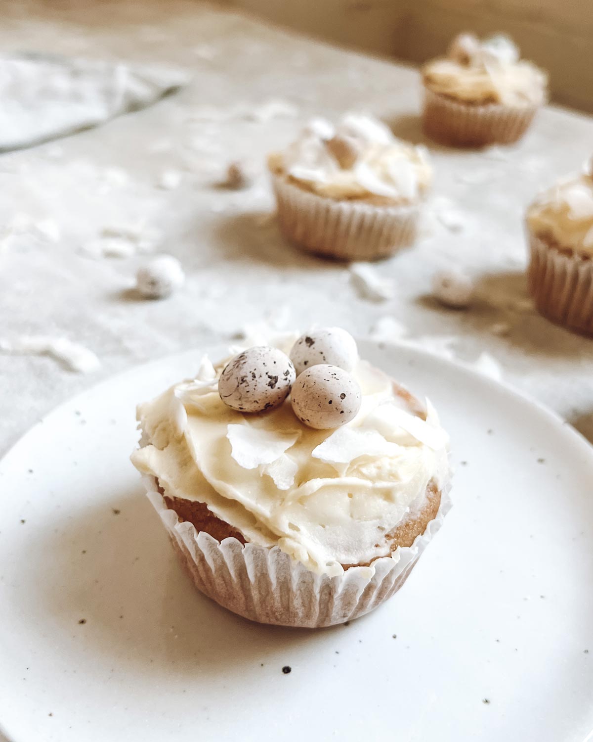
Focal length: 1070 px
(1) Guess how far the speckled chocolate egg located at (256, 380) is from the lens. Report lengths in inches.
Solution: roughly 9 in
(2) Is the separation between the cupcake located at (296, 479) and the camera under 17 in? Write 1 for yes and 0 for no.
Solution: 1
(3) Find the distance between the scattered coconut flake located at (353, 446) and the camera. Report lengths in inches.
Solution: roughly 9 in
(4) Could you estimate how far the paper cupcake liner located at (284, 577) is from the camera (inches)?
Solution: roughly 9 in
